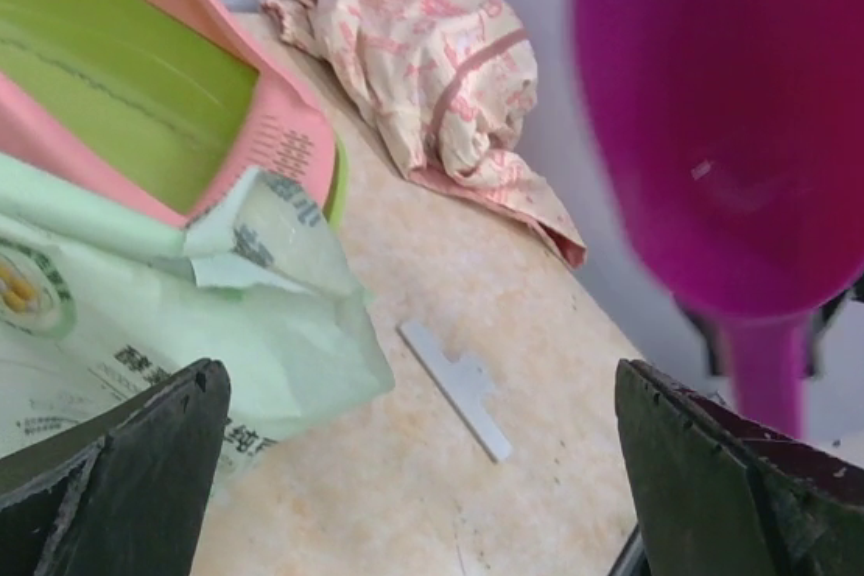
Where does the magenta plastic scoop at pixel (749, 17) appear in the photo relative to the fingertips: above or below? above
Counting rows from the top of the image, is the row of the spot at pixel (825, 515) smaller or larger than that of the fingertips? larger
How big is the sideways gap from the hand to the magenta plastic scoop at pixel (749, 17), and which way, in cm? right: 6.7 centimetres
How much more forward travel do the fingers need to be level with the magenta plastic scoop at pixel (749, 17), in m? about 0.048 metres
